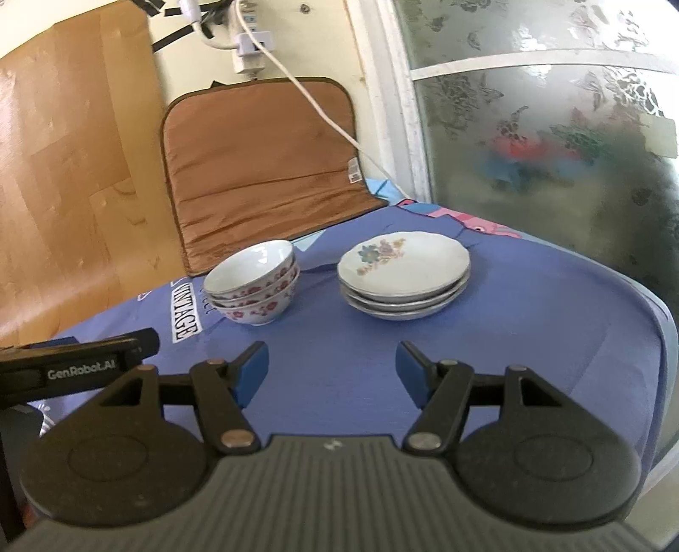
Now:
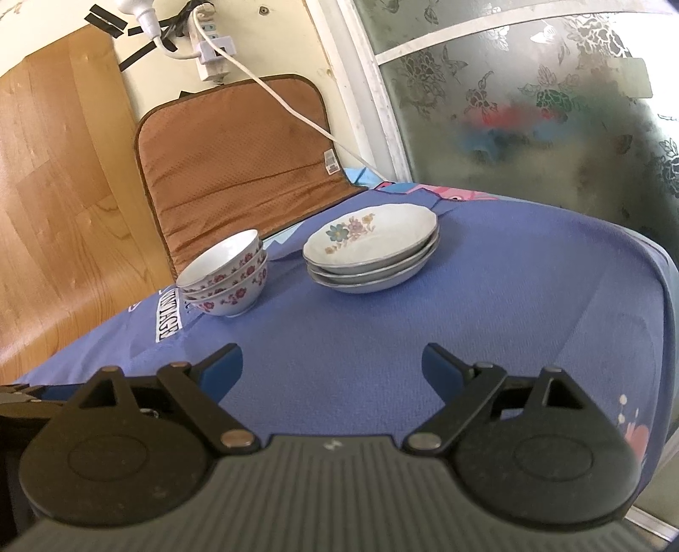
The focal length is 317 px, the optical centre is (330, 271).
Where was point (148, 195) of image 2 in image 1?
[168, 183]
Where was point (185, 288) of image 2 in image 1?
[214, 295]
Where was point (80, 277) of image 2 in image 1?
[89, 259]
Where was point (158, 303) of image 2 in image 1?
[172, 297]
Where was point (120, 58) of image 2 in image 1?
[153, 38]
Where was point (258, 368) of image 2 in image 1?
[289, 385]
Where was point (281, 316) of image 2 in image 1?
[311, 332]
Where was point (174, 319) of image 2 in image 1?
[192, 318]
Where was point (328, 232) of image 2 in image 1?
[360, 252]
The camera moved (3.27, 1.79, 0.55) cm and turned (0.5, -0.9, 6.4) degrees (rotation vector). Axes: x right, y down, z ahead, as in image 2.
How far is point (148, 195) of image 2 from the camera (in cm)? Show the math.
Match in image 1: (168, 183)
Lens distortion: too large to triangulate
Depth by eye ~ 46.2 cm
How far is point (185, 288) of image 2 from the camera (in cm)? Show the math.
Match in image 1: (214, 295)
Lens distortion: too large to triangulate
Depth by eye ~ 24.7 cm
